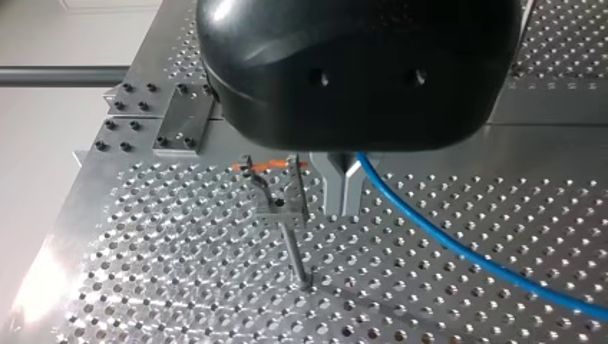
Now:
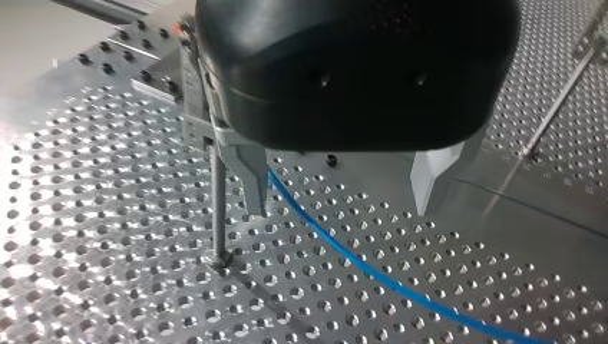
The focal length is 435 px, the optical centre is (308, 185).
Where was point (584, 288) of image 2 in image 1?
[593, 182]
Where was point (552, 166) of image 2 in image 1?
[534, 76]
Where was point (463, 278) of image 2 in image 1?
[496, 215]
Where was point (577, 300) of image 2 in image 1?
[590, 195]
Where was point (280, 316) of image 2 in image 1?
[370, 307]
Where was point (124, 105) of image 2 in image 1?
[158, 176]
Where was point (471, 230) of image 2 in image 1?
[486, 168]
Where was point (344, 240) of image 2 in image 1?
[391, 222]
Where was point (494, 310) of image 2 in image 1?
[528, 232]
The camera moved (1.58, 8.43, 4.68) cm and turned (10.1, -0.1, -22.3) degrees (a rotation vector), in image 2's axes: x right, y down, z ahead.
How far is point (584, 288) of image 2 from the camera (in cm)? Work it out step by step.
In image 1: (593, 182)
Lens distortion: small
Corrected for the turn = (593, 182) rotated by (-10.1, 0.1, 22.3) degrees = (569, 371)
Parallax in y = 371 − 288 = 83 px
Pixels from centre = 371 − 185 = 186 px
Depth = (focal length × move down − pixels from centre × move ahead) / parallax = (435 × 8.43 − 186 × 4.68) / 83 = (3667.05 − 870.48) / 83 = 2796.57 / 83 = 33.7 cm
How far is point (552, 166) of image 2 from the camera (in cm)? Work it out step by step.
In image 1: (534, 76)
Lens distortion: small
Corrected for the turn = (534, 76) rotated by (-10.1, 0.1, 22.3) degrees = (542, 245)
Parallax in y = 245 − 166 = 79 px
Pixels from centre = 245 − 185 = 60 px
Depth = (focal length × move down − pixels from centre × move ahead) / parallax = (435 × 8.43 − 60 × 4.68) / 79 = (3667.05 − 280.8) / 79 = 3386.25 / 79 = 42.9 cm
